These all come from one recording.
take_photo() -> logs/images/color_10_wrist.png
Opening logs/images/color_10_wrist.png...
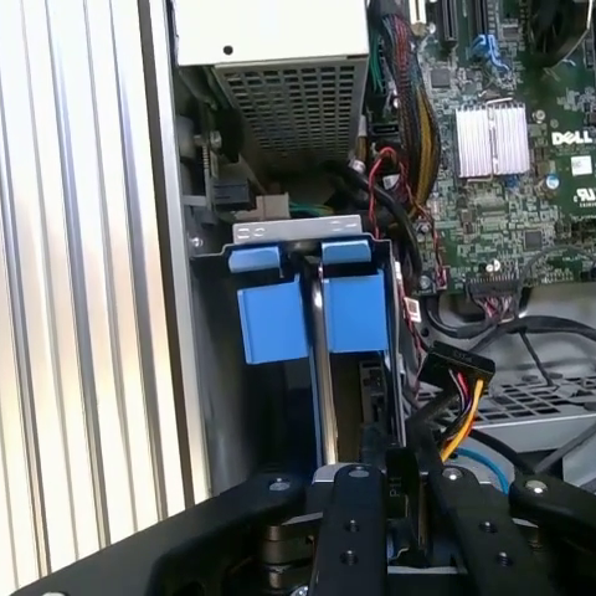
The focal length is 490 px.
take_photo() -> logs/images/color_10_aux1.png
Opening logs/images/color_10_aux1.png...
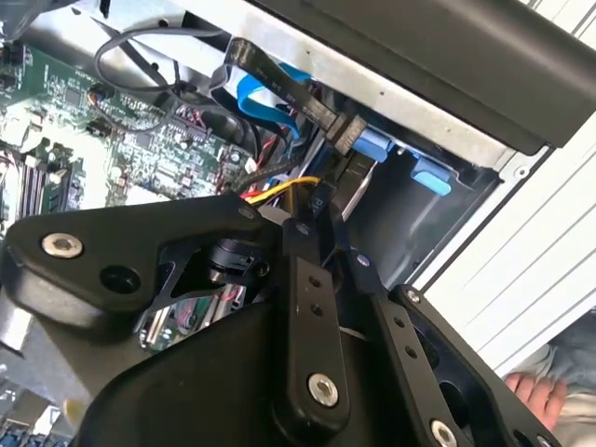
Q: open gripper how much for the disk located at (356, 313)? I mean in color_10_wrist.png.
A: Approx. 2.1 cm
